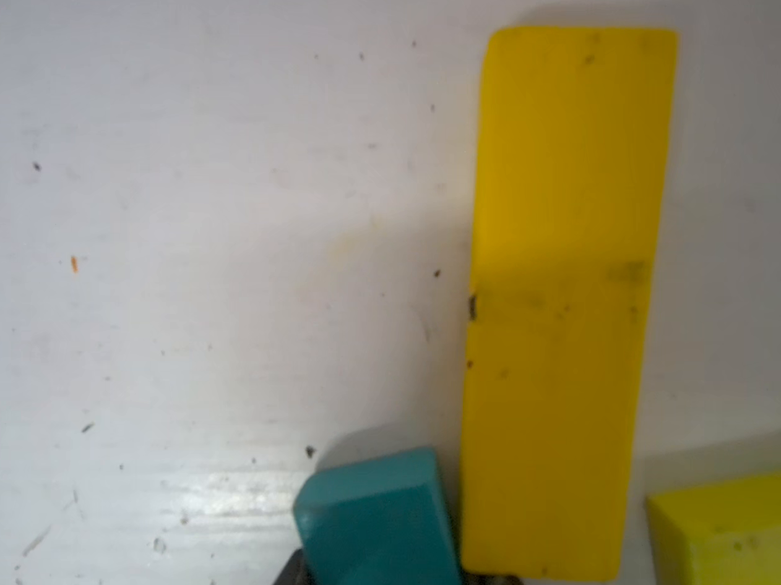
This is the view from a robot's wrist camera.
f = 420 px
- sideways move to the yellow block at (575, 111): 31 mm to the right
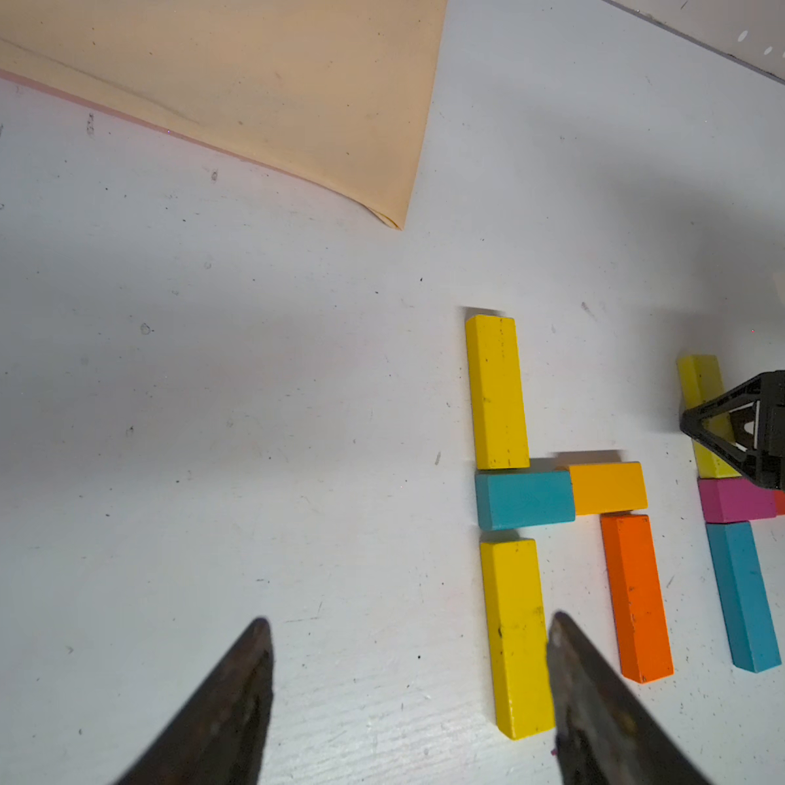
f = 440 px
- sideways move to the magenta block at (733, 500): 239 mm to the right
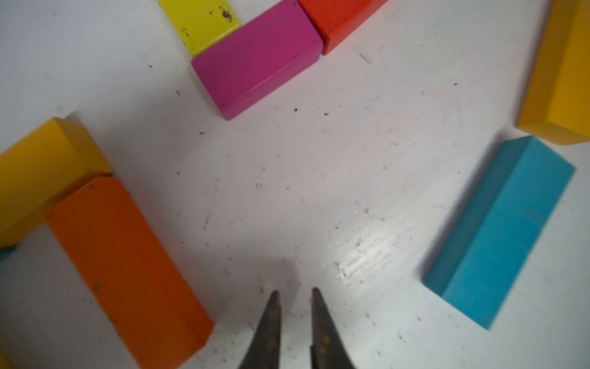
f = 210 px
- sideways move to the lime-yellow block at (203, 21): 44 mm to the left
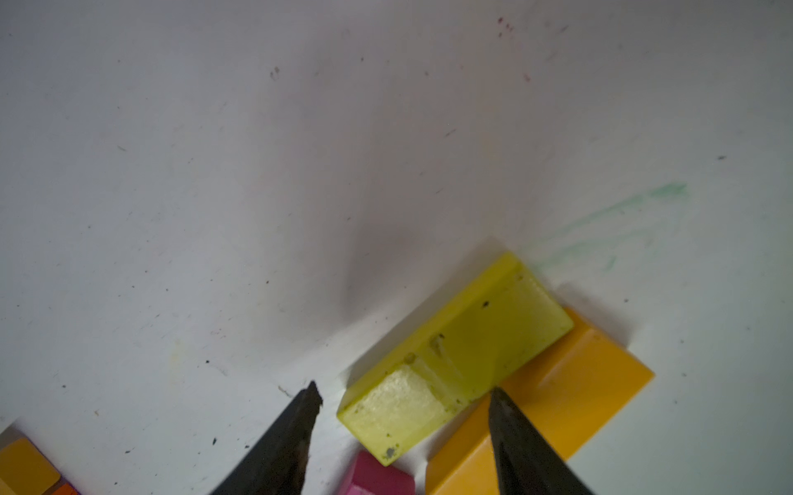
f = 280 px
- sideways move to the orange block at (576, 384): 61 mm to the right
